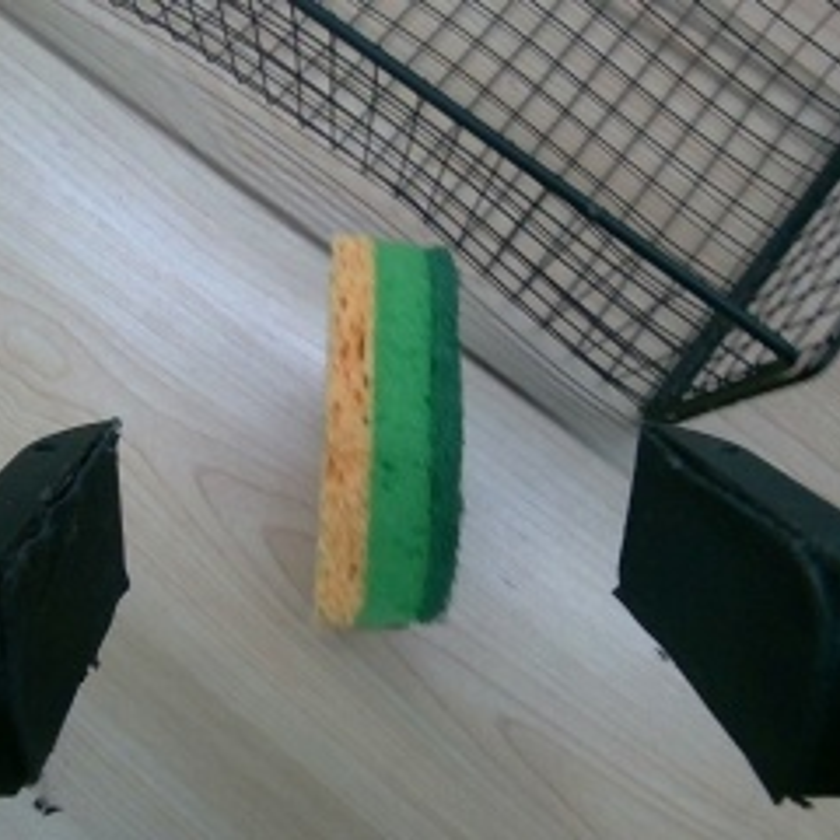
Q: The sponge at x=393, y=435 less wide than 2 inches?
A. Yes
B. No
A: A
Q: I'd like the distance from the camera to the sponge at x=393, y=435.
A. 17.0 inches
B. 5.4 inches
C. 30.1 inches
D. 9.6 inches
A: B
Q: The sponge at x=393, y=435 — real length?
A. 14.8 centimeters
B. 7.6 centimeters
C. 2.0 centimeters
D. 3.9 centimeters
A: B
